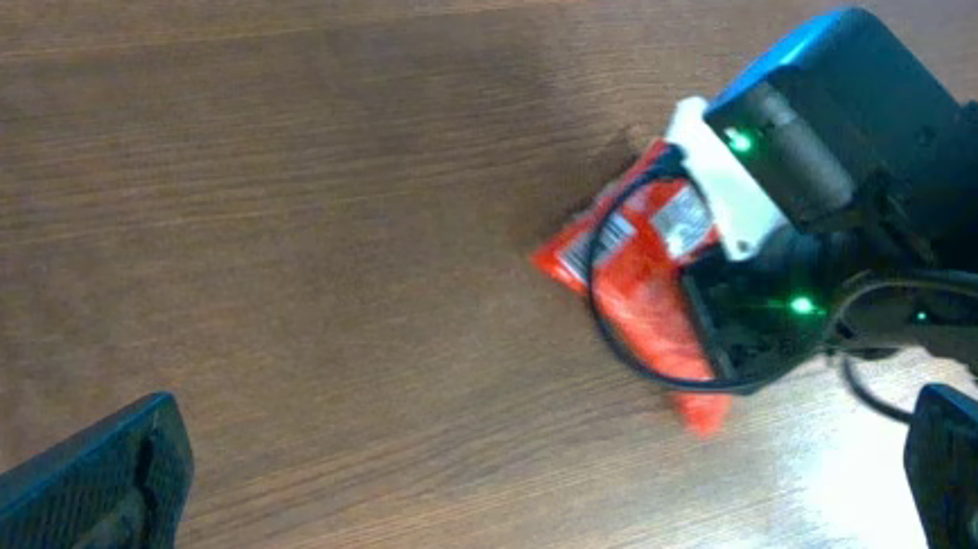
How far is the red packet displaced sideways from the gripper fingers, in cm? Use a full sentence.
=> The horizontal offset in the image from the tool tip to the red packet is 5.8 cm to the right.
